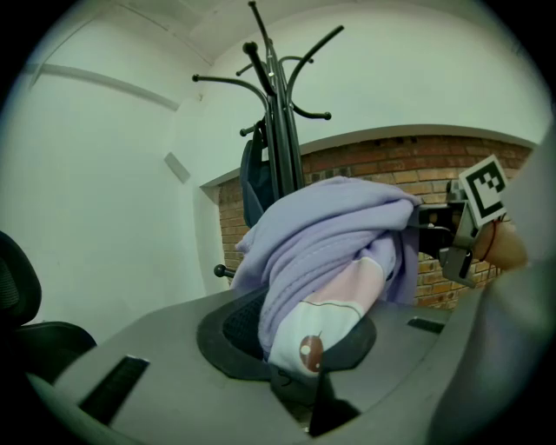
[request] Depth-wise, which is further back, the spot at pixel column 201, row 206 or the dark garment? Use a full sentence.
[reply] Between the spot at pixel column 201, row 206 and the dark garment, the one lying at greater depth is the spot at pixel column 201, row 206.
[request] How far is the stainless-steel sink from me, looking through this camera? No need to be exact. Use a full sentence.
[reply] I can't spot any stainless-steel sink.
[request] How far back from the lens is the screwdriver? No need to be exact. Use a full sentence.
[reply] I don't see the screwdriver anywhere in the frame.
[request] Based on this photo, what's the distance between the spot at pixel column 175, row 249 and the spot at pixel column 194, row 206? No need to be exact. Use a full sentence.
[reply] Taking depth into account, the spot at pixel column 175, row 249 and the spot at pixel column 194, row 206 are 31 cm apart.
